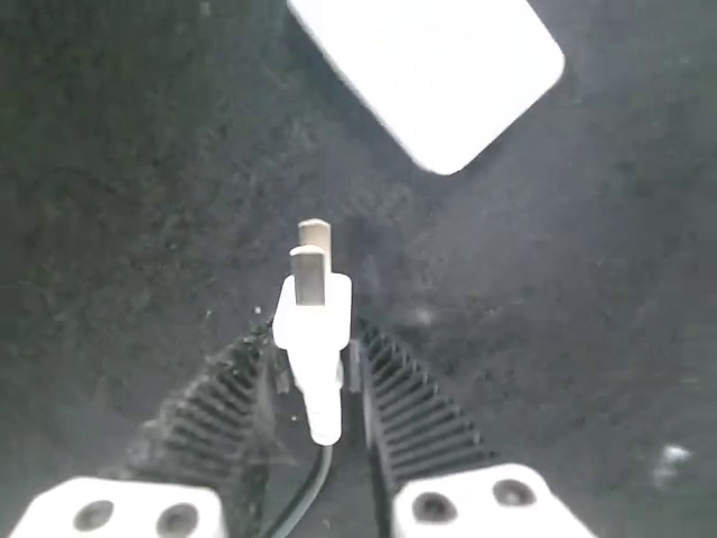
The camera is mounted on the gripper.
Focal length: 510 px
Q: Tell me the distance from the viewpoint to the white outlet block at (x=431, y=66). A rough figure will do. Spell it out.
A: Ten centimetres.
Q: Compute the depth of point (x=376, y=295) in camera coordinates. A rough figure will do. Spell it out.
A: Thirteen centimetres.
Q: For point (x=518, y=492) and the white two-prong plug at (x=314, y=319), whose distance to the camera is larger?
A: The white two-prong plug at (x=314, y=319).
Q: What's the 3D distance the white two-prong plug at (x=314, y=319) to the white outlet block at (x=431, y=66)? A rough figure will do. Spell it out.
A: Six centimetres.
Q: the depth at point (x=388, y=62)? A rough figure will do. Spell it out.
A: Ten centimetres.
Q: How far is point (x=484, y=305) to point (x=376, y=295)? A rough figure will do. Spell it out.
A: Three centimetres.
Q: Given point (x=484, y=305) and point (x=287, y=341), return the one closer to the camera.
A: Point (x=287, y=341).
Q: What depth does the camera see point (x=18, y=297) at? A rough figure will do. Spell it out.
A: Twelve centimetres.
